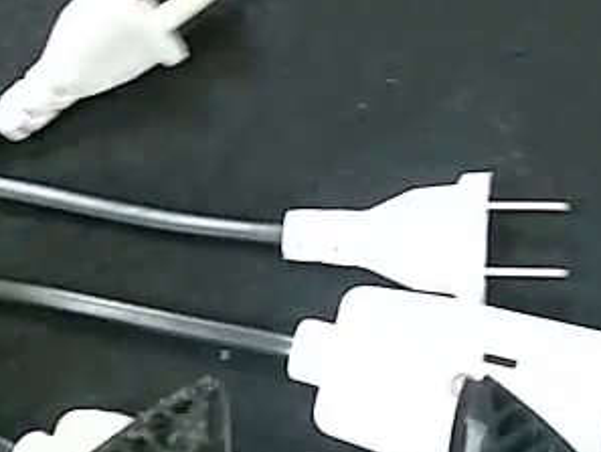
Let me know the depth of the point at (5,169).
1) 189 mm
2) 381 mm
1) 189 mm
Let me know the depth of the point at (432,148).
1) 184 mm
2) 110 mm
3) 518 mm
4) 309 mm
1) 184 mm
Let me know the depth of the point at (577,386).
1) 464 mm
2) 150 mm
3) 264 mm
2) 150 mm
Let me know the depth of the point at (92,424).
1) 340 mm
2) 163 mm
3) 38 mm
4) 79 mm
2) 163 mm
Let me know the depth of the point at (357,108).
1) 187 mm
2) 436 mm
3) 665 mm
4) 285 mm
1) 187 mm
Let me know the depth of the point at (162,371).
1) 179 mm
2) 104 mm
1) 179 mm
